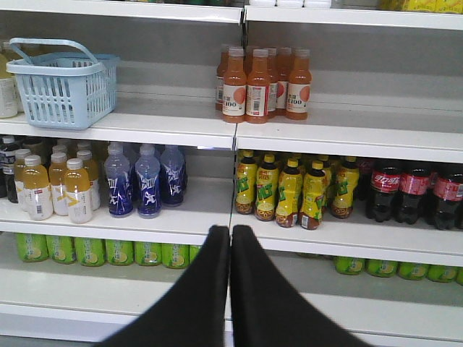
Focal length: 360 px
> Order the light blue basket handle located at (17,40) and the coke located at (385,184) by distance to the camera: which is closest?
light blue basket handle
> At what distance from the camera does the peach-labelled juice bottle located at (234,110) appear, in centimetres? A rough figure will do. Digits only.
98
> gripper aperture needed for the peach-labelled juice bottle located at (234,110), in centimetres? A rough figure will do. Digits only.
6
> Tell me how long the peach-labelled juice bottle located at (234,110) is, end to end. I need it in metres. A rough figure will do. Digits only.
0.20
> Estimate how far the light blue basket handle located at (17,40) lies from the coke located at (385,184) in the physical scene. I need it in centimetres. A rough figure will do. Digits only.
102
